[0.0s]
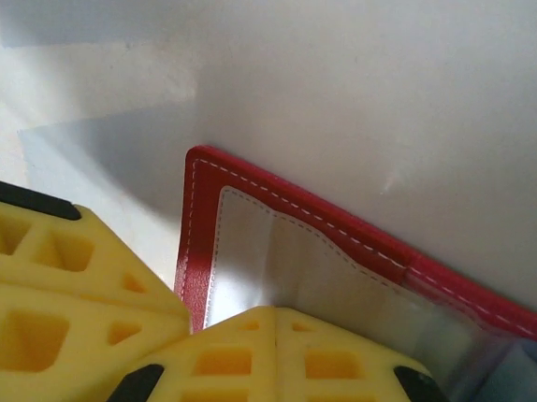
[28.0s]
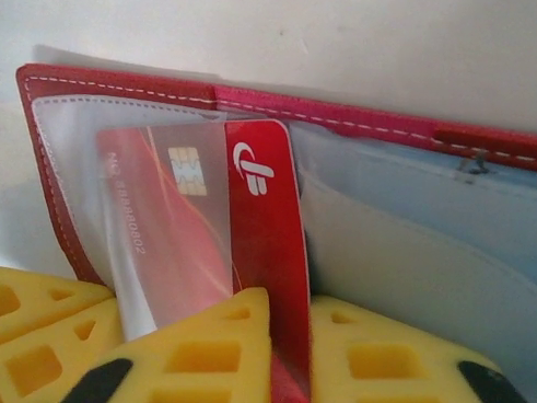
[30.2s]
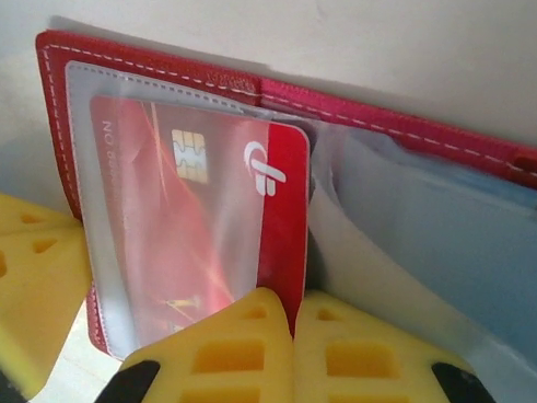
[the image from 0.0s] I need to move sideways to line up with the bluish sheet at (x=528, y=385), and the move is 4.0 centimetres right.
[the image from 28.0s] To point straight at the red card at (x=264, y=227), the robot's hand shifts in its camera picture up.
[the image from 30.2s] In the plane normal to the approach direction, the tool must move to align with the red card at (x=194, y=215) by 2.2 centimetres left and 2.0 centimetres up.
